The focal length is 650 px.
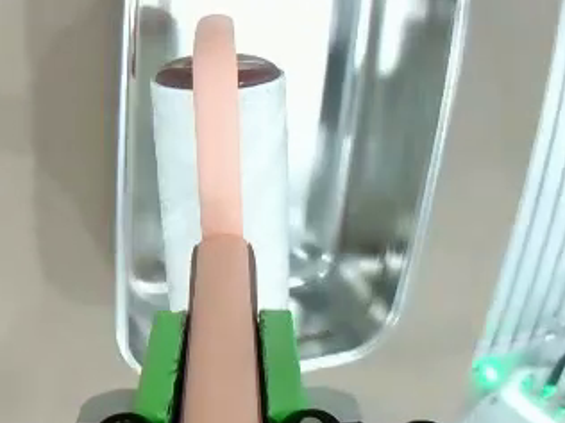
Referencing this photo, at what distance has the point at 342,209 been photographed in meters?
0.312

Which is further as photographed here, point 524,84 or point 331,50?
point 524,84

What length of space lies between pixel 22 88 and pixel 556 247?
0.562 meters

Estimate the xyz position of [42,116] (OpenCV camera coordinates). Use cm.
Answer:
(-9.5, -3.7, 24.4)

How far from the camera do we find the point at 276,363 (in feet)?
0.433

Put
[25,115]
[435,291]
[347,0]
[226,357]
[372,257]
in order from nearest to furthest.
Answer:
1. [226,357]
2. [25,115]
3. [347,0]
4. [372,257]
5. [435,291]

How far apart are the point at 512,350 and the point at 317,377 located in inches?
15.36

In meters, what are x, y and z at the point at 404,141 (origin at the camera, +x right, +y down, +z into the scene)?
(0.052, -0.029, 0.272)

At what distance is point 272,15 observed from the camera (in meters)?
0.261

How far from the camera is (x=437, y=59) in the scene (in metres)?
0.245

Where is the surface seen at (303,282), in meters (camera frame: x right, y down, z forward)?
(0.010, 0.035, 0.318)

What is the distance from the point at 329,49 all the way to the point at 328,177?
0.202 ft

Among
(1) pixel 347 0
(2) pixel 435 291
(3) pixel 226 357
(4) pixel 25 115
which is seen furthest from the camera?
(2) pixel 435 291

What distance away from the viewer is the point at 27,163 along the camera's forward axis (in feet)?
0.819

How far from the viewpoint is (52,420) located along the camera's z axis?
0.310m

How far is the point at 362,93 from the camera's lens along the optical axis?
0.941 feet

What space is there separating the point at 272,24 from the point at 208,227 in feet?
0.427

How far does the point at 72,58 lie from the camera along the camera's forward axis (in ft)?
0.783

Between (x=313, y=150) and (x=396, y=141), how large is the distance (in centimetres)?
4.1

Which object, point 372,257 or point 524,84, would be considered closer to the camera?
point 372,257

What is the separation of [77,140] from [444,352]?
0.873 ft

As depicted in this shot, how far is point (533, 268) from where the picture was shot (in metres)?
0.633

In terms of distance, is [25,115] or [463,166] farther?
[463,166]
